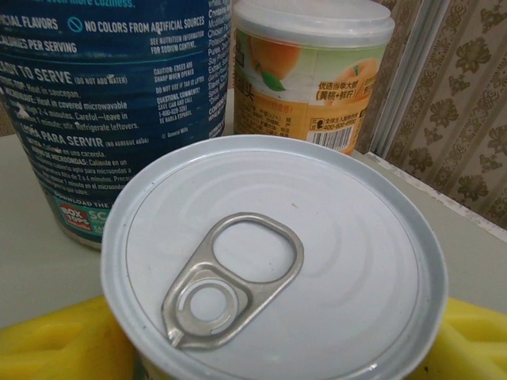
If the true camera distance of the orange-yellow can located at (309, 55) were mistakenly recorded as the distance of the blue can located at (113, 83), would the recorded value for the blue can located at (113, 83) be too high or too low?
too high

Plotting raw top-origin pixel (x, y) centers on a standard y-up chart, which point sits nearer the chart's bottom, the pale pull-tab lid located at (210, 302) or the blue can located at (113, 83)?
the blue can

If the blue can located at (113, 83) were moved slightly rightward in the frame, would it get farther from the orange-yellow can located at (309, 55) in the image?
no

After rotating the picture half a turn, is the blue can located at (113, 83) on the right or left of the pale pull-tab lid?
right

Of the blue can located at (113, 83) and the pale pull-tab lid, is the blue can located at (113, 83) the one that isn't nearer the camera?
yes

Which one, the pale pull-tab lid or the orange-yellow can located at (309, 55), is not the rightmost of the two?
the pale pull-tab lid

